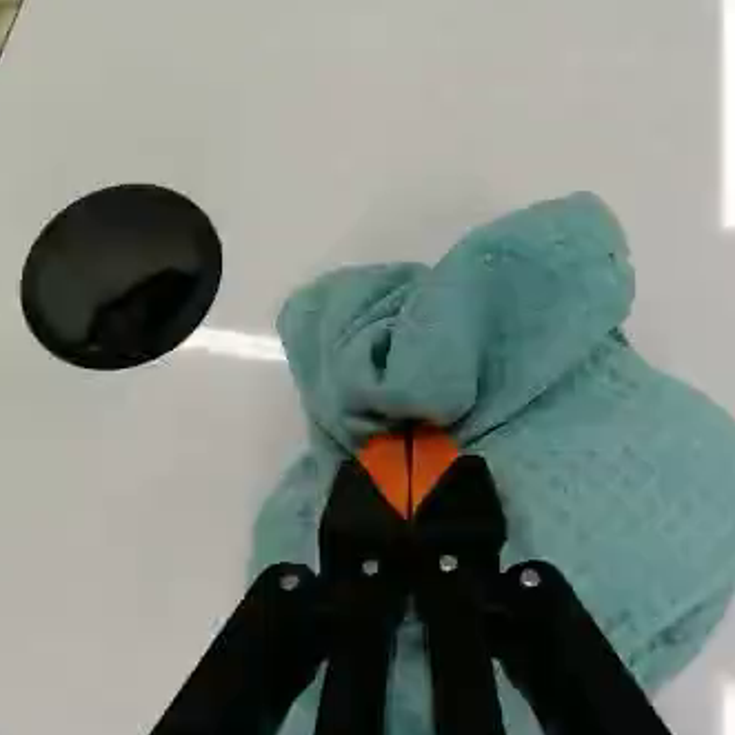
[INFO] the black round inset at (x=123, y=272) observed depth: 0.236 m
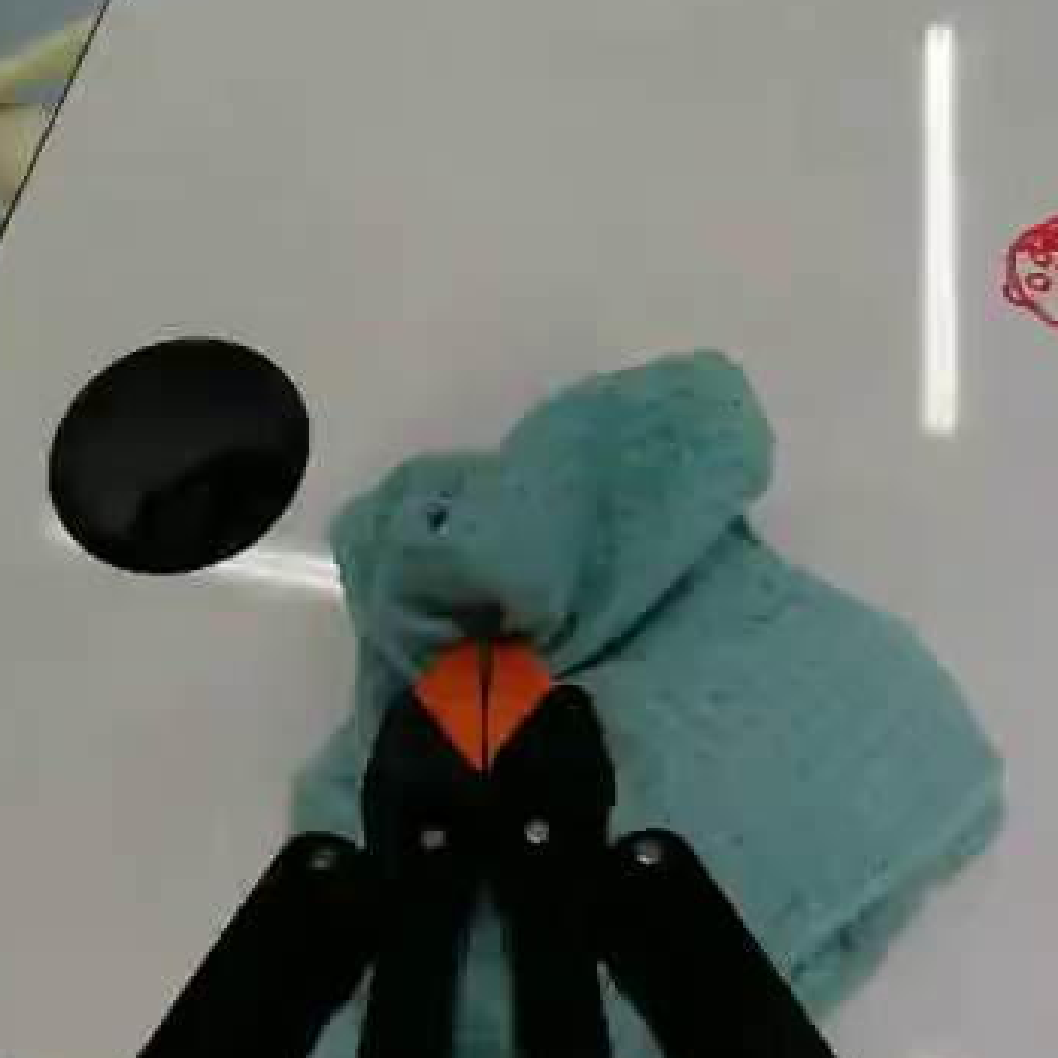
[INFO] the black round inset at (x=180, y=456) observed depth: 0.248 m
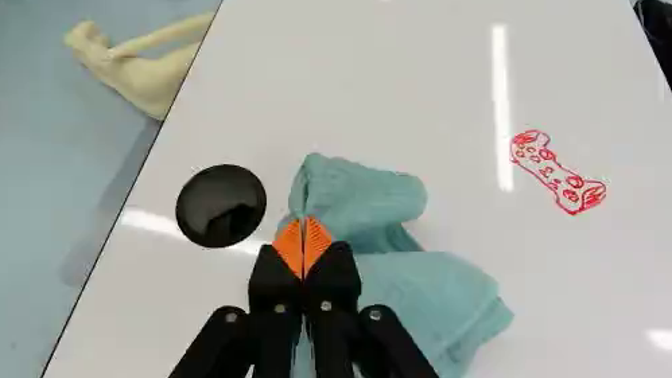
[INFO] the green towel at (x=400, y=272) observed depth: 0.192 m
